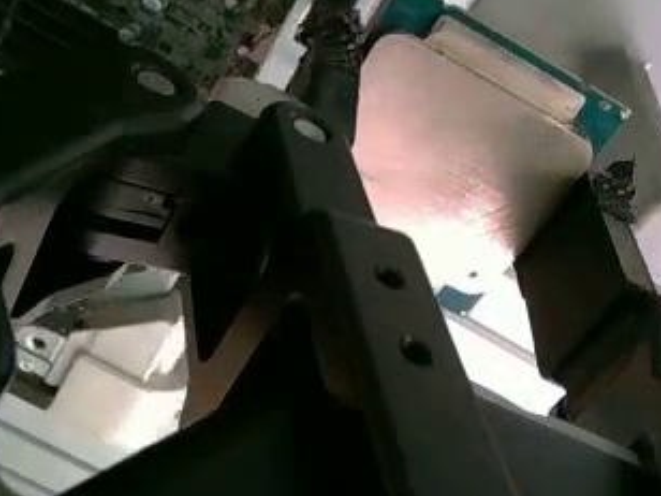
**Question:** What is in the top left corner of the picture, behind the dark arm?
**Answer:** A green circuit board

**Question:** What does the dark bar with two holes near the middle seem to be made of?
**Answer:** It looks like black plastic or dark-coated metal.

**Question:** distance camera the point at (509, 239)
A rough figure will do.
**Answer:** Roughly 15 centimeters.

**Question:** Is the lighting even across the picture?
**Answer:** No, there is a bright washed-out patch right of centre while other parts are very dark.

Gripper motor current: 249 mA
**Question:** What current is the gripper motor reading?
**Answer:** The gripper motor current reads 249 mA.

